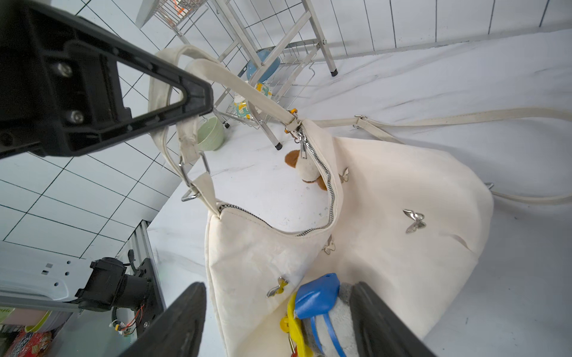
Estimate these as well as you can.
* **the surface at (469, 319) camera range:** 19.3 cm
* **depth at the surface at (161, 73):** 12.0 cm
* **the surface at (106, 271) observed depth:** 43.4 cm
